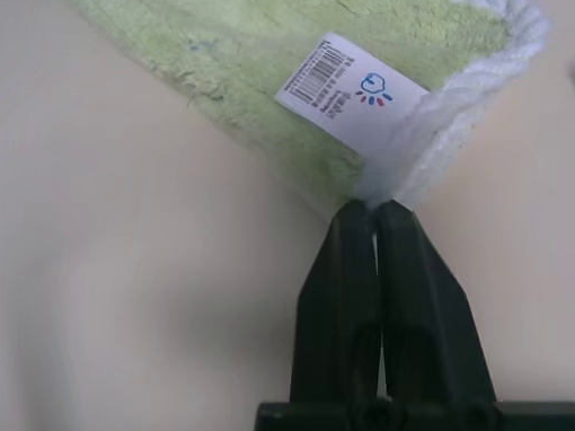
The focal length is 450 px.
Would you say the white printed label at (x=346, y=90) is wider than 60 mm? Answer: no
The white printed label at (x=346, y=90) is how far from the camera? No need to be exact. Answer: about 0.15 m
